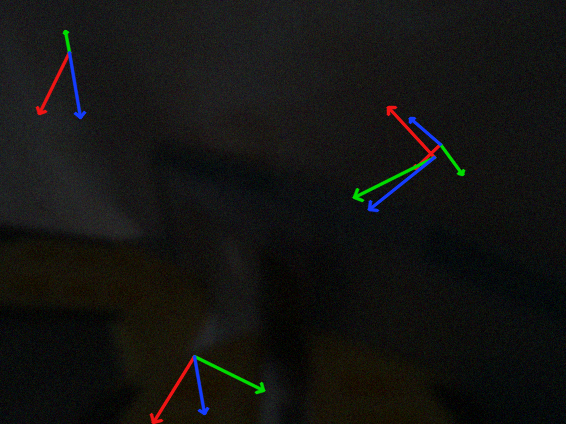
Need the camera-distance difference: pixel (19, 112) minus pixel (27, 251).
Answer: 11.2 cm farther.
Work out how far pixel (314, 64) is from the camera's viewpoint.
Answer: Around 7.3 cm.
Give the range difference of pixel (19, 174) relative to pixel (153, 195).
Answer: Pixel (19, 174) sits 13.6 cm further back.
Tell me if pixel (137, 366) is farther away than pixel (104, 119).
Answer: no
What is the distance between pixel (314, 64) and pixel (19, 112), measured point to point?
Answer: Close to 22.7 cm.
